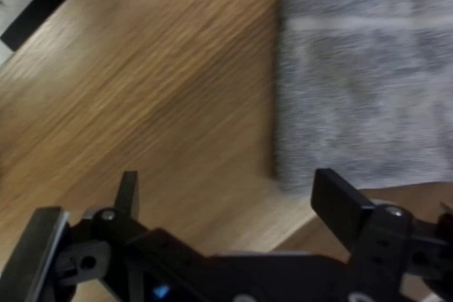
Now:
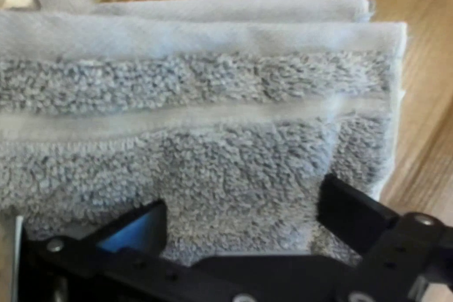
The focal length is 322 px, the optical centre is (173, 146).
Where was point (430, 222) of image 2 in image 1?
on the gripper
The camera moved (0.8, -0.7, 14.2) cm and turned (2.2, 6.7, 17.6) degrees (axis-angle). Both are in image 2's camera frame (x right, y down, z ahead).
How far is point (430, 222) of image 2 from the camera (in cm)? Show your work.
In image 1: it moves with the camera, so can't triangulate
Estimated depth: about 10.4 cm
